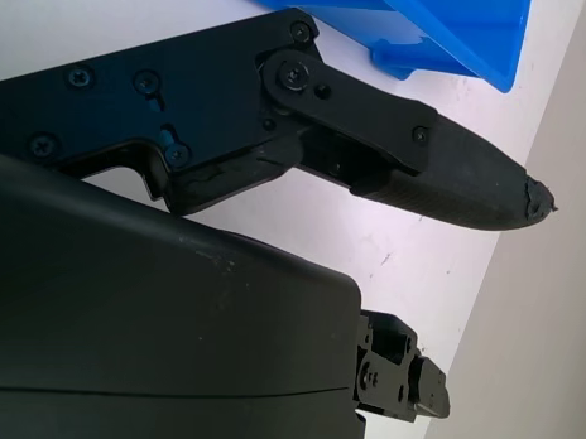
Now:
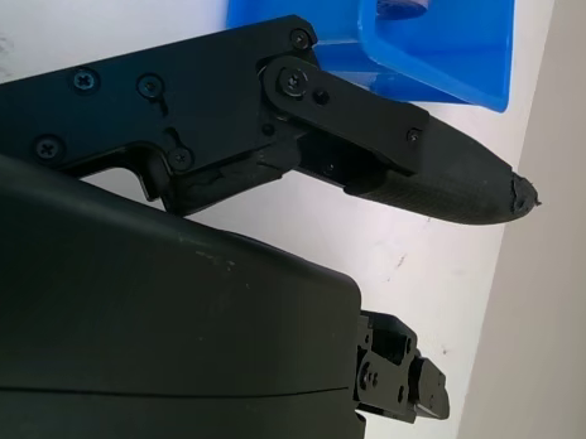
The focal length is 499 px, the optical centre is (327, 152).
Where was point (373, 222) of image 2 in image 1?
[362, 217]
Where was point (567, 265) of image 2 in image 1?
[560, 273]
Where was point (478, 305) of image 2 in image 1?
[464, 305]
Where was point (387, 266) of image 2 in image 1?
[372, 262]
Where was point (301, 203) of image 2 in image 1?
[287, 194]
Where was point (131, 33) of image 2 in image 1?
[115, 10]
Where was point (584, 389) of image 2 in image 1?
[562, 397]
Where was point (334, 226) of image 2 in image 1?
[320, 219]
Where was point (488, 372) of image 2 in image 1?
[468, 371]
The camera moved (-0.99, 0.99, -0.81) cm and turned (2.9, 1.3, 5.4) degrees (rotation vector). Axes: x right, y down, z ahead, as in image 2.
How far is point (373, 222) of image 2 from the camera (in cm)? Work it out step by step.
Same point in image 1: (362, 217)
Lens distortion: small
With the camera's turn undone = (362, 217) rotated by (-2.9, -1.3, -5.4) degrees = (358, 240)
Disparity in y = 240 - 222 = 18 px
Pixels from centre = 240 - 152 = 88 px
Depth = (focal length * move down - pixels from centre * move ahead) / disparity = (499 * 0.99 - 88 * (-0.81)) / 18 = (494.01 - (-71.28)) / 18 = 565.29 / 18 = 31.4 cm
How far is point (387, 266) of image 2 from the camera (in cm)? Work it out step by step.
Same point in image 1: (372, 262)
Lens distortion: small
With the camera's turn undone = (372, 262) rotated by (-2.9, -1.3, -5.4) degrees = (373, 284)
Disparity in y = 284 - 266 = 18 px
Pixels from centre = 284 - 152 = 132 px
Depth = (focal length * move down - pixels from centre * move ahead) / disparity = (499 * 0.99 - 132 * (-0.81)) / 18 = (494.01 - (-106.92)) / 18 = 600.93 / 18 = 33.4 cm
